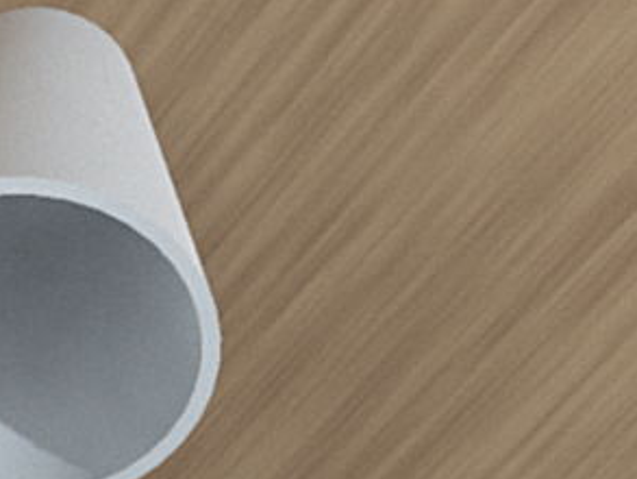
Guess how far the cup seen at (25,290) is from the lens. Measure in cm. Just the number.
=> 28.7
distance camera the spot at (635,62)
Measure in cm. Just the number.
=> 33.2
Tell me the distance between the cup seen at (25,290) and the spot at (568,131). Measure in cm. Just the number.
=> 13.9
